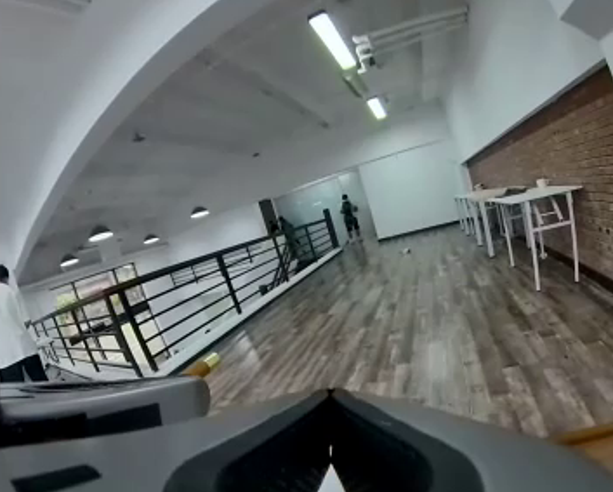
### Guess how far the spot at 389,138 is from the lens. In centimetres, please. Reply in plain English.
485 centimeters.

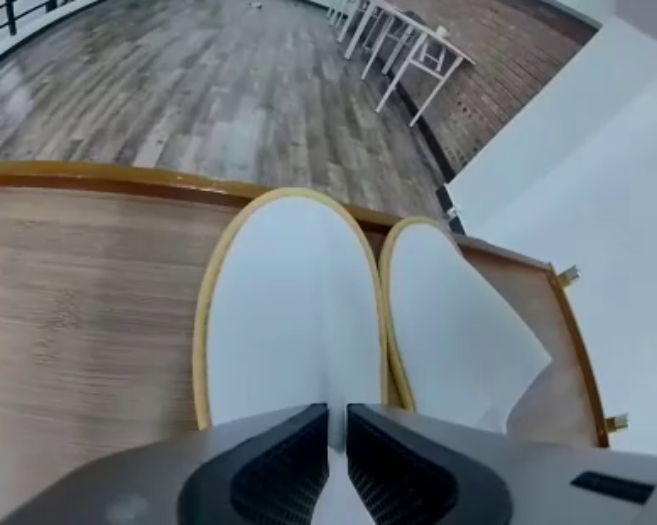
### Guess how far the spot at 193,265 is from the lens. In centimetres, please. Reply in plain English.
14 centimeters.

